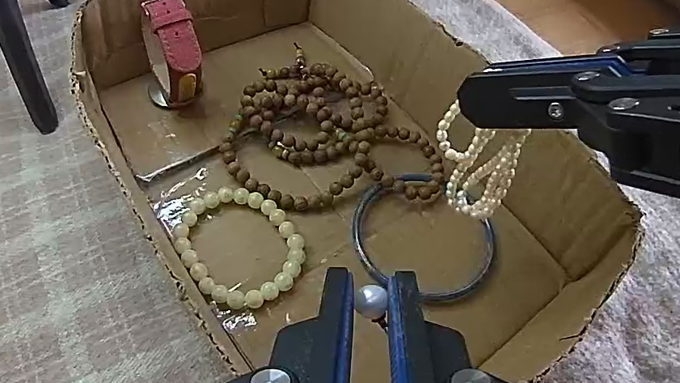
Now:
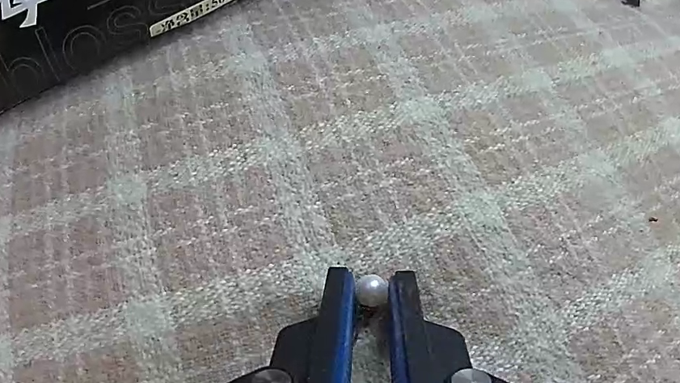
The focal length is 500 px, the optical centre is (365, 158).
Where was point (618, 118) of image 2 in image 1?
out of view
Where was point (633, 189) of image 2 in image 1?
out of view
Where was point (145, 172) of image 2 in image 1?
out of view
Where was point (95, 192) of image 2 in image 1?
out of view
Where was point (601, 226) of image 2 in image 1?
out of view
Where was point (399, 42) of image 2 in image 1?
out of view
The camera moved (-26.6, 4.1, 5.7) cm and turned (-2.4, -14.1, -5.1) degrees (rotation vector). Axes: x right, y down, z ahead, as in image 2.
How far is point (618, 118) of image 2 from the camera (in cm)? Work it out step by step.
In image 1: out of view, so can't triangulate
Depth: about 16.7 cm
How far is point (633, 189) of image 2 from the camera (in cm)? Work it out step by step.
In image 1: out of view, so can't triangulate
Depth: about 14.8 cm
